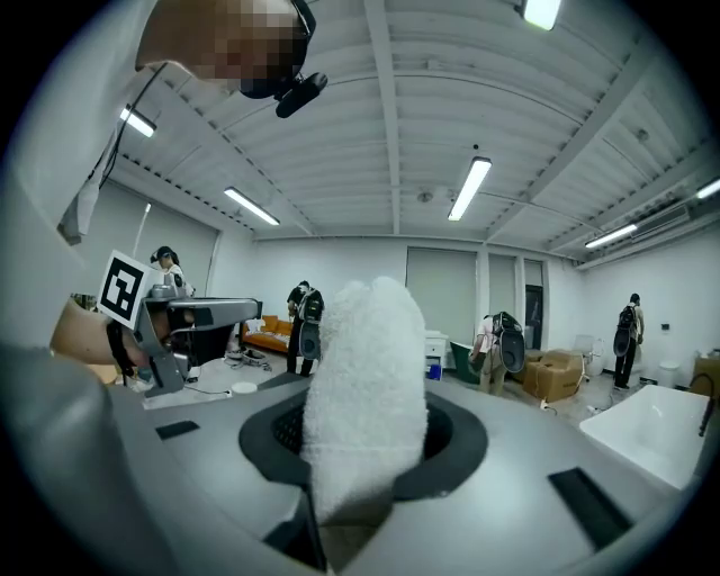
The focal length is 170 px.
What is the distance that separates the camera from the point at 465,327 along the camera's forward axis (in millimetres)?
3461

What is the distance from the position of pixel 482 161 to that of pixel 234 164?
10.099 ft

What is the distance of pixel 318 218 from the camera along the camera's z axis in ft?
11.452

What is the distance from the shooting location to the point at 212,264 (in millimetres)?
3323

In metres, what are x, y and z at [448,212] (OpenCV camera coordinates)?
(1.527, -1.361, 2.705)

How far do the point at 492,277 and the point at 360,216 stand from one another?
10.576 ft

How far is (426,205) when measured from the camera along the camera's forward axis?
262.6cm

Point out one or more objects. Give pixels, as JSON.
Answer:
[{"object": "cloth", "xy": [366, 383]}]

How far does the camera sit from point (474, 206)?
240.1 cm

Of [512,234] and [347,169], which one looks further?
[512,234]

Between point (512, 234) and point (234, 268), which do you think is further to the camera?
point (234, 268)

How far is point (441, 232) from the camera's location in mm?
3295

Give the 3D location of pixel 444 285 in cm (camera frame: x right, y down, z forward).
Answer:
(182.5, -6.8, 356.2)

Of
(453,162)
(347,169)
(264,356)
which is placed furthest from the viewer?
(264,356)

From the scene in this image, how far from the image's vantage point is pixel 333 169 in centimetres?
205.0

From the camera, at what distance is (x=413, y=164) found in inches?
71.69

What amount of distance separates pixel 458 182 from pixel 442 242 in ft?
5.418

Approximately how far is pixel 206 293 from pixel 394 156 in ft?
15.524
